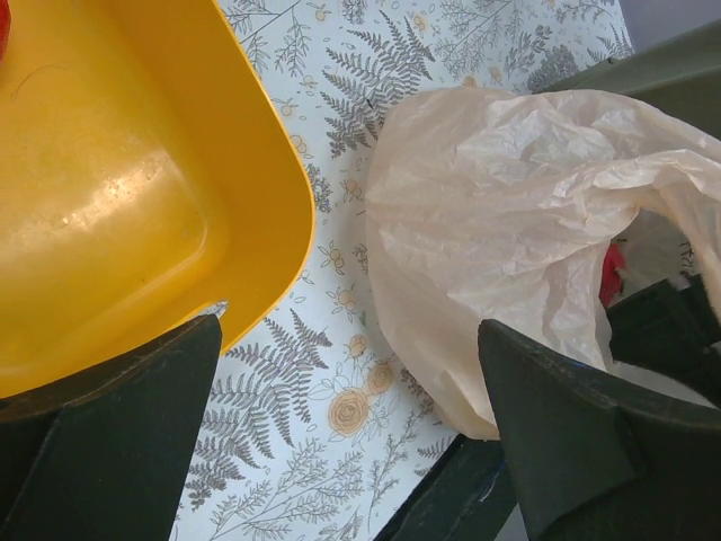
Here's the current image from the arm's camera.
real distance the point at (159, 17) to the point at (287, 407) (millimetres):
272
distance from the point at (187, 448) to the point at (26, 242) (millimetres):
206
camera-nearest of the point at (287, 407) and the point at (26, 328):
point at (26, 328)
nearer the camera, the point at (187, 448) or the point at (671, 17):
point at (187, 448)
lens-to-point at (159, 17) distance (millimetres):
230
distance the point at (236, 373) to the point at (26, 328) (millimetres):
133
